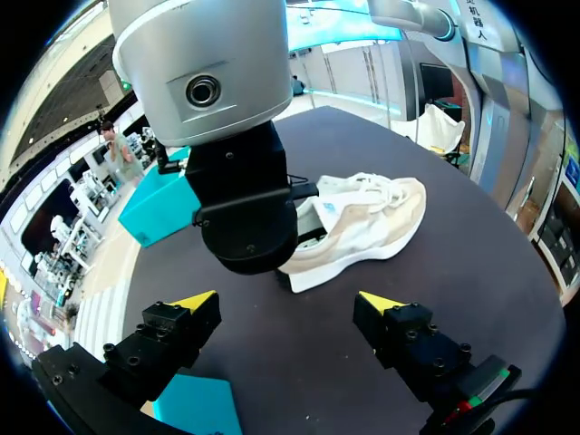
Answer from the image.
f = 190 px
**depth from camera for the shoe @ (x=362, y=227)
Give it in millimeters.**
About 235mm

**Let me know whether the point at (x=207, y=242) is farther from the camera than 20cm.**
Nope

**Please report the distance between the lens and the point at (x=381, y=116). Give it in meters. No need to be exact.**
About 2.62m

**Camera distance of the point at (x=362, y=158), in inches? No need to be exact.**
About 19in

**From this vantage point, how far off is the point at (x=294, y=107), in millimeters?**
About 4186mm

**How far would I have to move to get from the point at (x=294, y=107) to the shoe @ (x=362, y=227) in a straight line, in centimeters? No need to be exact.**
About 489cm

